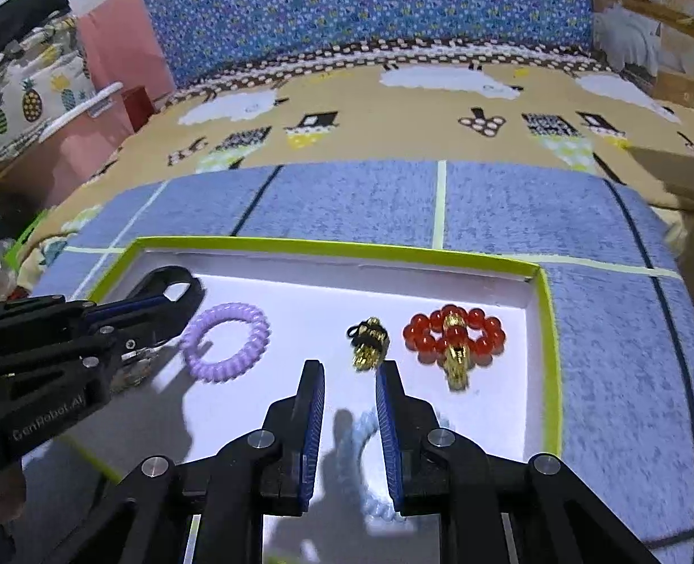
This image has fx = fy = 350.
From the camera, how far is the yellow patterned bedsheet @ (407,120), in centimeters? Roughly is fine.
54 centimeters
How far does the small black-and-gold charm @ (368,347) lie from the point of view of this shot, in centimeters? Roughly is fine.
17 centimeters
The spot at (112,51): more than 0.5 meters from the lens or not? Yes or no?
yes
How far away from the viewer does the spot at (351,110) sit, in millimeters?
617 millimeters
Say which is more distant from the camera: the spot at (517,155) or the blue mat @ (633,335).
the spot at (517,155)
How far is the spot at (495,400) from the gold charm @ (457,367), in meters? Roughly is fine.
0.03 meters
